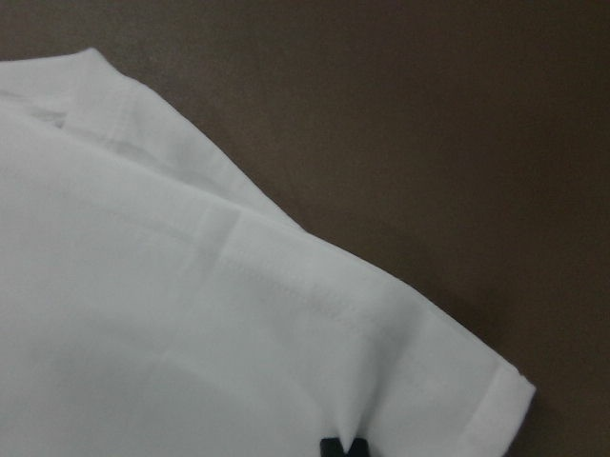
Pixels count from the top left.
Query: Find the distance between the point at (348, 374) and the camera. [inches]
Result: 6in
Query: From where the camera sits, does the point at (170, 305) lie nearer than the point at (493, 401)?
Result: no
Query: How far away from the viewer does the point at (165, 314) sit (inches)?
Result: 7in
Query: Distance between the point at (348, 374) and the point at (170, 305) please
[inches]
Result: 3in
Query: I'd like the distance from the camera to the point at (250, 413). [inches]
Result: 7in
Query: Can you measure the point at (493, 401) to the point at (27, 355) (inches)?
Result: 7in
